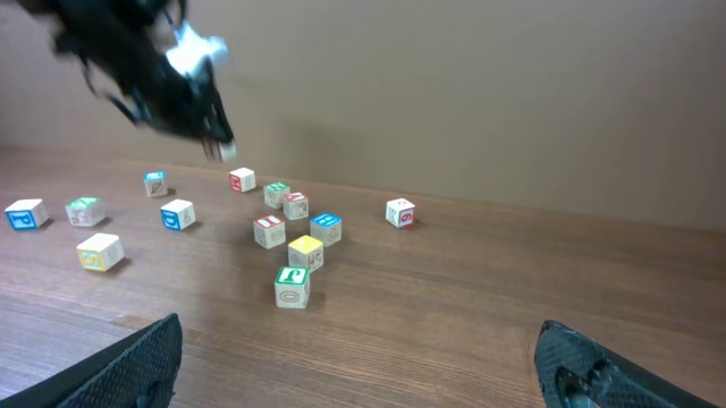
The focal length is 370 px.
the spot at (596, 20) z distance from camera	0.471 meters
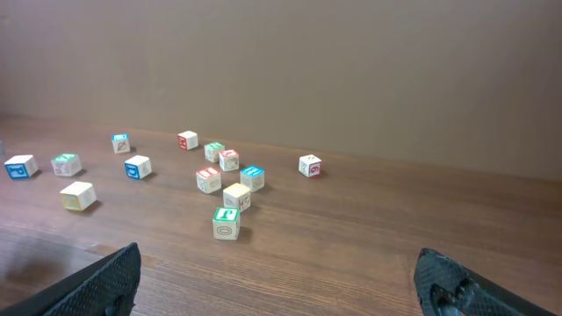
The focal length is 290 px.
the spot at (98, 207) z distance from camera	0.419 meters
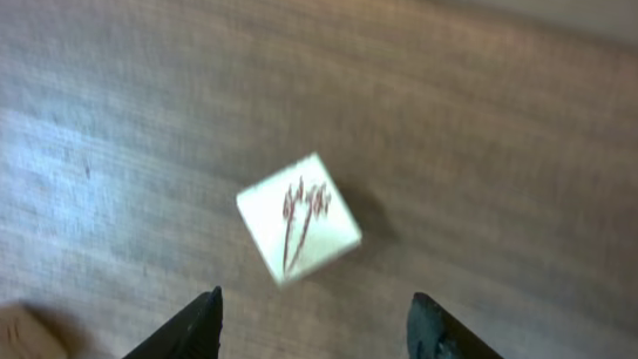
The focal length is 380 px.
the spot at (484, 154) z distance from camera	0.159 meters
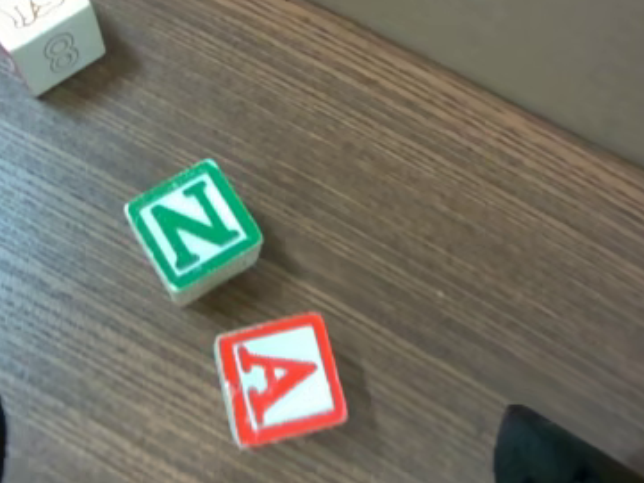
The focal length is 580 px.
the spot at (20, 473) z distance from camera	0.164 meters
